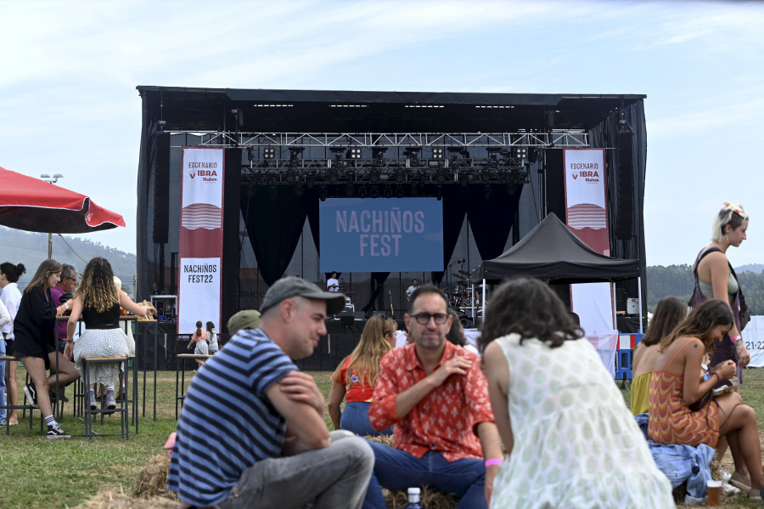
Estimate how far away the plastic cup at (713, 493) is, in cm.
430.9
